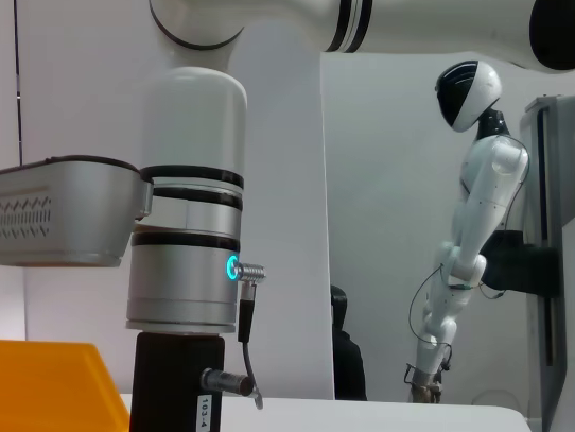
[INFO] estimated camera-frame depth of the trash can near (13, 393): 0.50 m
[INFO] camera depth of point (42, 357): 0.50 m
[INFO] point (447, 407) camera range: 0.71 m
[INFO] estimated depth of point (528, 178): 2.12 m
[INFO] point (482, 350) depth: 2.53 m
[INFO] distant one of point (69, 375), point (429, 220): Point (429, 220)
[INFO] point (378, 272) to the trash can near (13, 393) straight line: 2.19 m
